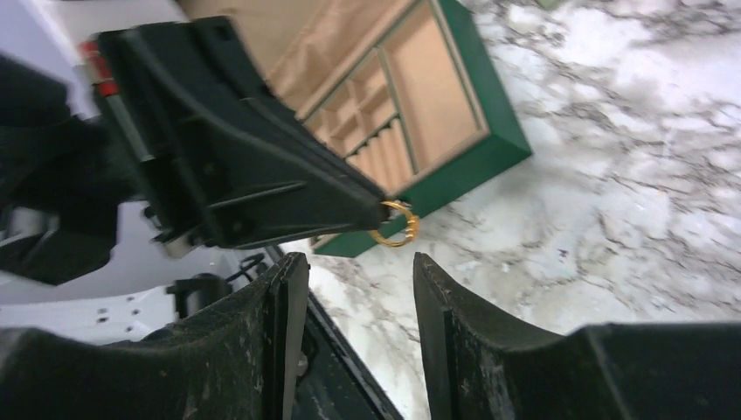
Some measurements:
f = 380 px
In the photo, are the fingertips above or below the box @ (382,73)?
In the photo, the fingertips are below the box @ (382,73).
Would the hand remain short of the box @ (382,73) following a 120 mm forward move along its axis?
yes
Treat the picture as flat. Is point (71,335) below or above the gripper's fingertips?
Point (71,335) appears below the gripper's fingertips in the picture.
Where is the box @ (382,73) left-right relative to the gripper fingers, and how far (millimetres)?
Approximately 15 mm to the right.
